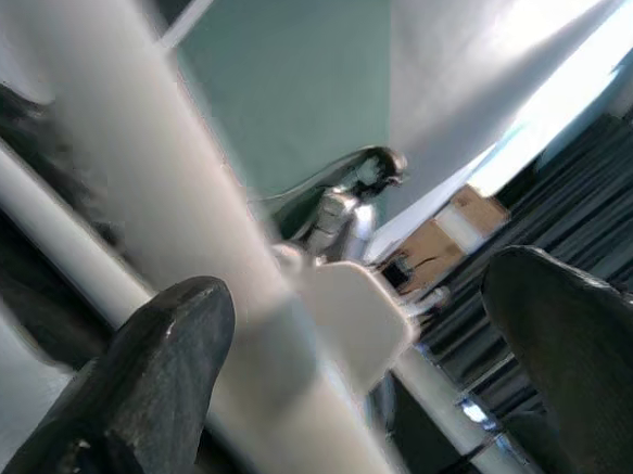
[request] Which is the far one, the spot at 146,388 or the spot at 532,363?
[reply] the spot at 532,363
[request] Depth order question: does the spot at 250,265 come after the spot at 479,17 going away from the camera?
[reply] no
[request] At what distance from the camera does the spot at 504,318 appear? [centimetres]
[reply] about 9.5 cm
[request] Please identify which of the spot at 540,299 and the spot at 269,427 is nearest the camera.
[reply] the spot at 540,299
